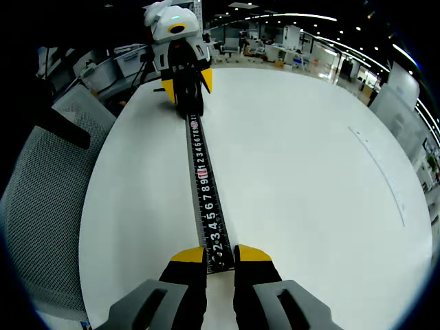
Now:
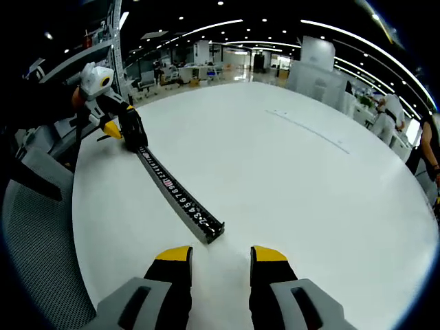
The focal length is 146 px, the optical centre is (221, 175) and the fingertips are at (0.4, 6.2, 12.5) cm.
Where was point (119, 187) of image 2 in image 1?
[152, 154]
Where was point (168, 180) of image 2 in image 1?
[204, 169]
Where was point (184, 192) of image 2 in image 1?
[215, 195]
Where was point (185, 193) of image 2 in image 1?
[215, 196]
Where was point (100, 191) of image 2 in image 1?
[133, 150]
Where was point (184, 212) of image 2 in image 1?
[200, 215]
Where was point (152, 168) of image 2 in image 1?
[192, 145]
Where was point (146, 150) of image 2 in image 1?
[197, 120]
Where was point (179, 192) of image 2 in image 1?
[209, 192]
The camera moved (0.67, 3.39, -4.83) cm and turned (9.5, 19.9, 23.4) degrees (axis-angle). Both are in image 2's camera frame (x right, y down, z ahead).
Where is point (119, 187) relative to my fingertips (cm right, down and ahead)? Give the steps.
In image 1: (152, 154)
Lens distortion: too large to triangulate
Estimated depth ≈ 20.6 cm
Right of the camera ≈ -17.5 cm
Down from the camera ≈ 2.0 cm
From the fingertips = (right, down, depth) − fingertips = (-17.5, 2.0, 20.6) − (0.4, 6.2, 12.5) = (-17.9, -4.2, 8.1) cm
Would the fingertips close on that exact spot? no
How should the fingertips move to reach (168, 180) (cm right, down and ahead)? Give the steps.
In image 1: (204, 169)
Lens distortion: small
Corrected for the turn = (204, 169) rotated by (-9.5, -19.9, -23.4) degrees = (153, 213)
Shift in y = 213 − 180 = 33 px
Pixels from centre = 213 − 175 = 38 px
Depth = (focal length × move down − pixels from centre × move ahead) / shift = (146 × 3.39 − 38 × (-4.83)) / 33 = (494.94 − (-183.54)) / 33 = 678.48 / 33 = 20.6 cm
Right of the camera ≈ -7.9 cm
Down from the camera ≈ 0.8 cm
From the fingertips = (right, down, depth) − fingertips = (-7.9, 0.8, 20.6) − (0.4, 6.2, 12.5) = (-8.3, -5.4, 8.1) cm
Would the fingertips close on that exact spot? no
